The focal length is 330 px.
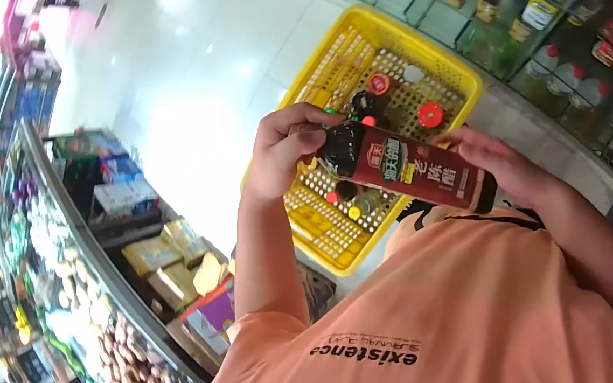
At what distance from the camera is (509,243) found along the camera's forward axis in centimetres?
34.3

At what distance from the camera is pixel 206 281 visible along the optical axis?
165.5 centimetres

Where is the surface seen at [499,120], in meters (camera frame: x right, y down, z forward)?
(0.854, -0.329, 1.282)

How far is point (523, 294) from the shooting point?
0.255m

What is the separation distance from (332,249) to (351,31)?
1.830ft

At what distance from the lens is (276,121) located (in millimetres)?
347

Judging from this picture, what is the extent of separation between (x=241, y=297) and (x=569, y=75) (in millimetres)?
974

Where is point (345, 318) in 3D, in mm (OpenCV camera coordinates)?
(32, 117, 289)

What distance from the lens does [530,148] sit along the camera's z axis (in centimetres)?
138.4

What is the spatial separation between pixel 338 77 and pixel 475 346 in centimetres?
82.4

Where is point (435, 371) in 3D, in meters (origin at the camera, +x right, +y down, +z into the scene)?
(0.088, 0.136, 0.206)

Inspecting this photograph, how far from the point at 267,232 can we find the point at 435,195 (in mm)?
198

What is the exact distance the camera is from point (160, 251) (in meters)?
1.852

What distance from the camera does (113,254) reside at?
1.681 m

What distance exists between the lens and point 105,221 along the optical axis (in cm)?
181.8

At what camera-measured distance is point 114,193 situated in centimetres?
198.7
